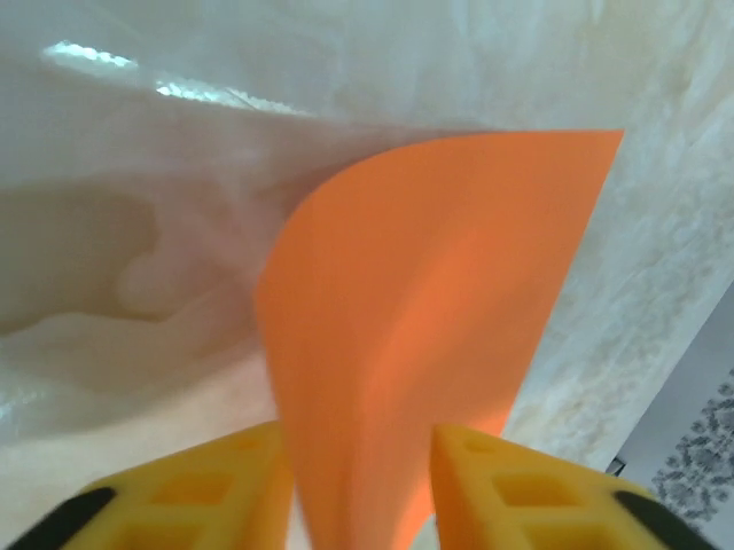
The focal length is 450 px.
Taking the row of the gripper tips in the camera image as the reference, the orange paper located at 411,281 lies above it.
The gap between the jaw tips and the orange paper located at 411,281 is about 49mm.
